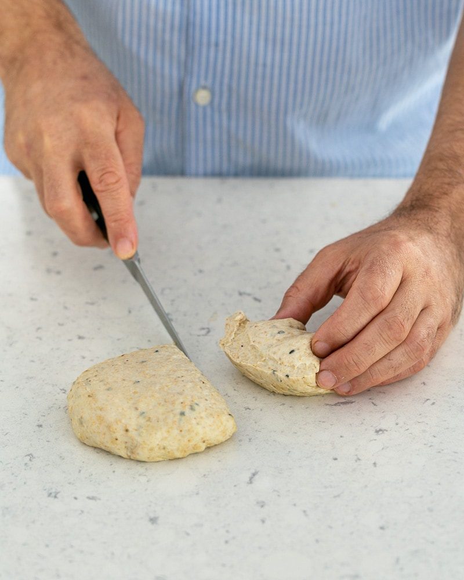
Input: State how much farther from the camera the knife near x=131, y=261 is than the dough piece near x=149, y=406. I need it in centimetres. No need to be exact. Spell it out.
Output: twelve centimetres
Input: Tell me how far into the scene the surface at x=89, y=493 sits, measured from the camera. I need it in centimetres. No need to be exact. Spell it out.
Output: sixty-five centimetres
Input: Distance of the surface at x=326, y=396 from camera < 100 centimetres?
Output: yes
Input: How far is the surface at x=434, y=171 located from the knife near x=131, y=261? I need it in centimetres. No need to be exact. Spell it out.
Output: twenty-four centimetres
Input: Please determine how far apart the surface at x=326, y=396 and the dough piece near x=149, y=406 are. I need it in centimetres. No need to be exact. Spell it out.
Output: twelve centimetres
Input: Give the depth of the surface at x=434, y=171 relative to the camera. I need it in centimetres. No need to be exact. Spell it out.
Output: eighty-two centimetres
